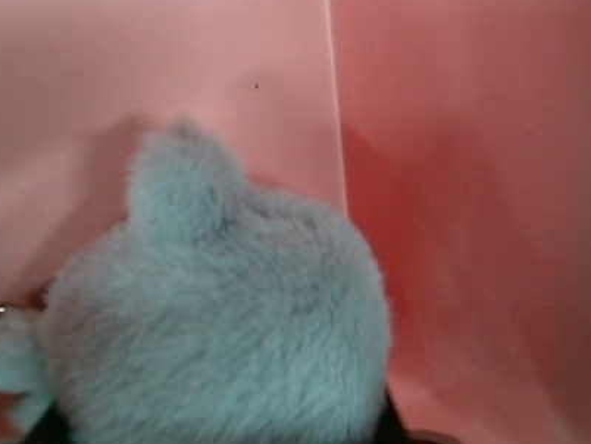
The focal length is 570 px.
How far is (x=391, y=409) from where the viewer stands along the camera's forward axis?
0.440 ft

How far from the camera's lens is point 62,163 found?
0.473 ft

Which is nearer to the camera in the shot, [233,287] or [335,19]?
[233,287]

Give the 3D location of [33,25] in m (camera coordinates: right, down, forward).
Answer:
(-0.062, -0.046, 0.127)

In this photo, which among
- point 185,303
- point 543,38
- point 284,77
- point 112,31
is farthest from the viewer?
point 284,77

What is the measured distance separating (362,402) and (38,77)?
0.344 ft

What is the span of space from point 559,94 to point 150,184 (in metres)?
0.076

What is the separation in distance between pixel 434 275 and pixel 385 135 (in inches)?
1.46

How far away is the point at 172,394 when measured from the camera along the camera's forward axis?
0.112 meters

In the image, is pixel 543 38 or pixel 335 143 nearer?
pixel 543 38

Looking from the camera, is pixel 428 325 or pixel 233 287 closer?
pixel 233 287

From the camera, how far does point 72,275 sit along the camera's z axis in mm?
120

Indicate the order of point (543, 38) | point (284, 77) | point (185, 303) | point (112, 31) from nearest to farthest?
point (543, 38)
point (185, 303)
point (112, 31)
point (284, 77)

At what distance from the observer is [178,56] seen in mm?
142

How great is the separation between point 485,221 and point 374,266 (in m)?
0.025

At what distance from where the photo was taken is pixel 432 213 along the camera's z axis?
0.138 meters

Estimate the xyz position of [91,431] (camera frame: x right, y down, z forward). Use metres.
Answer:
(-0.042, 0.043, 0.116)

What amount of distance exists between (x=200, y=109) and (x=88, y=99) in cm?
2.9

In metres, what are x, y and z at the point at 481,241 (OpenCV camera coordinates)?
(0.039, 0.004, 0.124)

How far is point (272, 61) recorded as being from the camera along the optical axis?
0.152 metres

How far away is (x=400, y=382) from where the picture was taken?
0.612 feet

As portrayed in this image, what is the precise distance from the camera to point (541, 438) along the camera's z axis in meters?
0.127
